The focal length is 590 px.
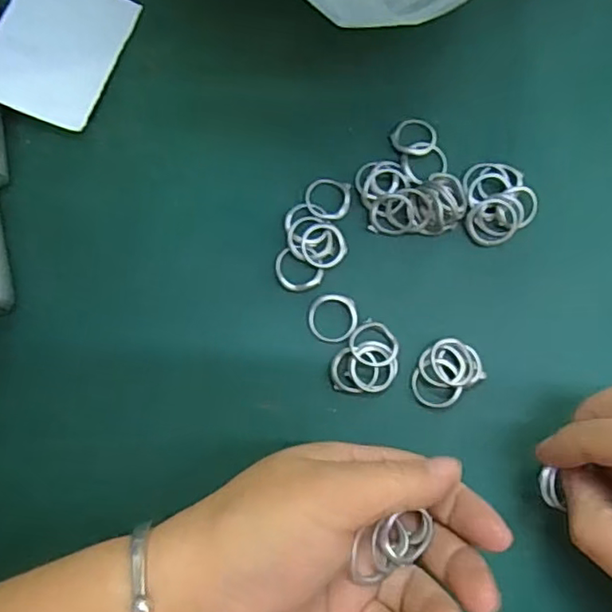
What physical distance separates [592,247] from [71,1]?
0.27 m

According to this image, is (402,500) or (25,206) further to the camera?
(25,206)

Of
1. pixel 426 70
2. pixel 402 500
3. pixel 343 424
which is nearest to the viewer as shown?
pixel 402 500

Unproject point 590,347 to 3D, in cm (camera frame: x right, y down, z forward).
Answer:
(13.0, 1.9, 27.0)

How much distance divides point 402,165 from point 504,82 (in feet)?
0.23

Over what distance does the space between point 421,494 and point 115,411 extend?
140 mm

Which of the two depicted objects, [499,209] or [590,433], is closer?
[590,433]

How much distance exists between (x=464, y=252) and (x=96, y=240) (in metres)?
0.17

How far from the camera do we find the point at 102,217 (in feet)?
0.89

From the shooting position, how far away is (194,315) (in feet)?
0.89

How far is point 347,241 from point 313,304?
3.3 cm

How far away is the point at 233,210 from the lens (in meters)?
0.28

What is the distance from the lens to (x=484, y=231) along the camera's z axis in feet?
0.91

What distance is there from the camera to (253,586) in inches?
7.05

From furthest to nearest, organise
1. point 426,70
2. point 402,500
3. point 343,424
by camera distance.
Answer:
point 426,70 → point 343,424 → point 402,500

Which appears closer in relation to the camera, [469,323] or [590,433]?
[590,433]

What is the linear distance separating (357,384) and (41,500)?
14.7cm

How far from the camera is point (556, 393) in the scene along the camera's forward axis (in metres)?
0.27

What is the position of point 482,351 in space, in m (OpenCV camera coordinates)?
(0.080, 0.020, 0.268)

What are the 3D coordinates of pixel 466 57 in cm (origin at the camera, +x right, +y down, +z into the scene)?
(7.9, -12.2, 29.1)

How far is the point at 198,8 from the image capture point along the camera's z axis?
29.2cm

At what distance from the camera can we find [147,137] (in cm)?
27.9

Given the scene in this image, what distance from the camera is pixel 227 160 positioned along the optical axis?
0.919 feet
